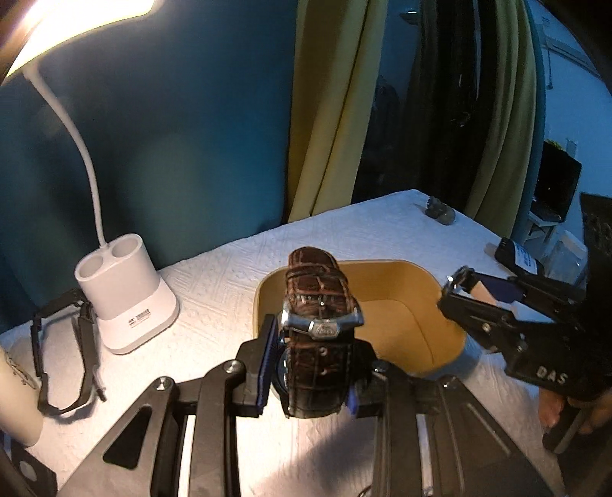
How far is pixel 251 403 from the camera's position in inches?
2.49

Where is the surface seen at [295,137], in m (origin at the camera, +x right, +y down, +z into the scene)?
(-0.011, -0.184, 0.318)

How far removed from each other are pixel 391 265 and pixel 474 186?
2.907 ft

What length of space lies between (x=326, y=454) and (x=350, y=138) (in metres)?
0.38

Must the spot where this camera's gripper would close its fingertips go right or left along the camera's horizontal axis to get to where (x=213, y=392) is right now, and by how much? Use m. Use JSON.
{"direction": "left", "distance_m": 0.028}

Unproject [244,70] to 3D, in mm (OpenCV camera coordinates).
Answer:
(-69, -226, 206)

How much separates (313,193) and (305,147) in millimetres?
80

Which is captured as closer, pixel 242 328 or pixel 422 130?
pixel 242 328

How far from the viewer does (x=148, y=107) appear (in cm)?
16.6

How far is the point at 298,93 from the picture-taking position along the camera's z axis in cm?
27.3

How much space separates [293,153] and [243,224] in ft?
0.43

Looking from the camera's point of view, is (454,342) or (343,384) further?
(454,342)

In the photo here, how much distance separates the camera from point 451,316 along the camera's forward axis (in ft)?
0.45

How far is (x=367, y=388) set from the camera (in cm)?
7.0

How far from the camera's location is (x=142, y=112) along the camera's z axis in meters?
0.17

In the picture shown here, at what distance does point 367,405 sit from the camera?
0.207ft

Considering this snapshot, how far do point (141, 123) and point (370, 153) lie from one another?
39.38 inches

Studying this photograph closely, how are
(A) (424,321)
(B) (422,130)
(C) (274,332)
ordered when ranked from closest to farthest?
1. (C) (274,332)
2. (A) (424,321)
3. (B) (422,130)

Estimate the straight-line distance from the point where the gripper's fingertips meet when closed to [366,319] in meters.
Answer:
0.12

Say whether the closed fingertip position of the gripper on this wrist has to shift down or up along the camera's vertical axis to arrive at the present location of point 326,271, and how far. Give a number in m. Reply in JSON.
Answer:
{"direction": "up", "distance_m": 0.031}

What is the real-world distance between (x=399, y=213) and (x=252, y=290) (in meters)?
0.33

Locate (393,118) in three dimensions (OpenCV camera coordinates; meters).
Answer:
(0.444, -0.695, 0.936)

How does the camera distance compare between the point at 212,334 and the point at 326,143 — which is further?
the point at 326,143

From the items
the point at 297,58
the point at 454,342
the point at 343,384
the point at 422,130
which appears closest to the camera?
the point at 343,384

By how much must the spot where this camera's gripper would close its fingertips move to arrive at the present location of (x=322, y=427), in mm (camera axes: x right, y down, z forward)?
(16, 95, 18)

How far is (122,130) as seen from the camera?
0.16 metres

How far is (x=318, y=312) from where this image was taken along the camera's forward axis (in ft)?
0.23
